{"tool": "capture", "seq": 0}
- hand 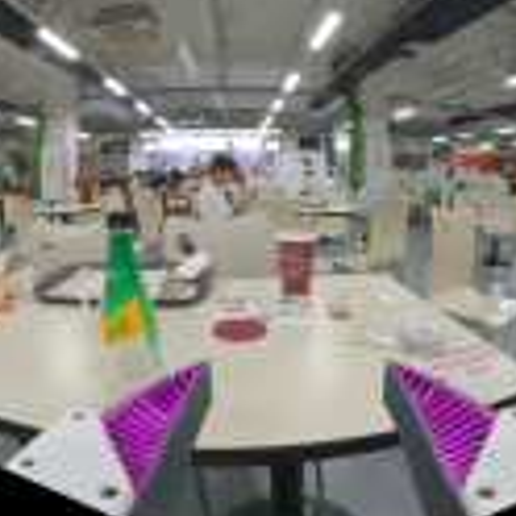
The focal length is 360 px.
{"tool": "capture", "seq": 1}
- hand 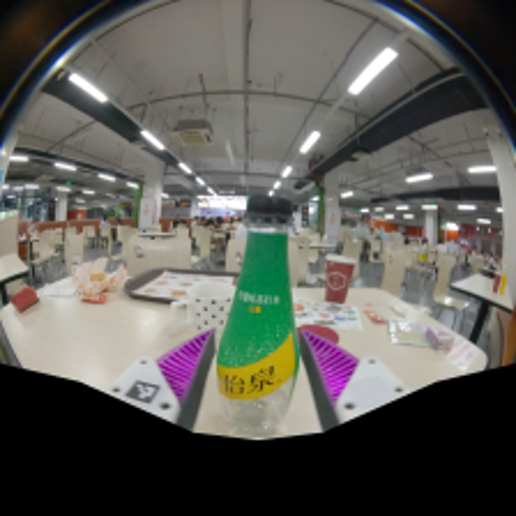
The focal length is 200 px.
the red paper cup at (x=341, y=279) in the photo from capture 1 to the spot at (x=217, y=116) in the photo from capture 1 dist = 187.9 inches
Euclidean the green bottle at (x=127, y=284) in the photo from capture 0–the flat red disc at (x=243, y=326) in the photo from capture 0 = 11.4 inches
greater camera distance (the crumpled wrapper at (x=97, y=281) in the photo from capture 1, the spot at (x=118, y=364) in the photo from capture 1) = The crumpled wrapper at (x=97, y=281) in the photo from capture 1
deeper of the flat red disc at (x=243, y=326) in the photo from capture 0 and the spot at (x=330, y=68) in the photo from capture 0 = The spot at (x=330, y=68) in the photo from capture 0
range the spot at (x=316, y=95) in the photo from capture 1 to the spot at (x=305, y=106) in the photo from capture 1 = 19.1 inches
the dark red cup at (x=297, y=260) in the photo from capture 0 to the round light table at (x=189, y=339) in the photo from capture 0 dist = 11.5 inches
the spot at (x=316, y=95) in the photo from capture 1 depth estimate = 105.4 inches
